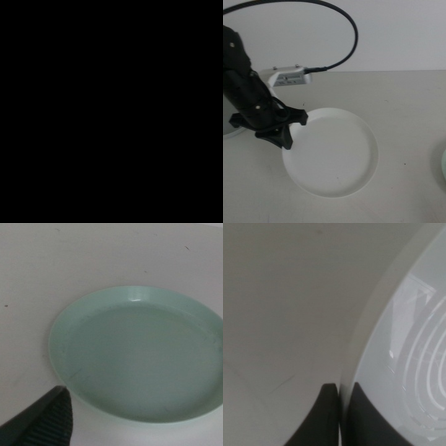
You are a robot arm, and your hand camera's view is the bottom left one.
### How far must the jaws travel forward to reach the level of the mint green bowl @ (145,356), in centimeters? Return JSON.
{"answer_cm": 18.0}

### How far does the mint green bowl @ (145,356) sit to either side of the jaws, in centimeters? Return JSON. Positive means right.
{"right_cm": -1.1}

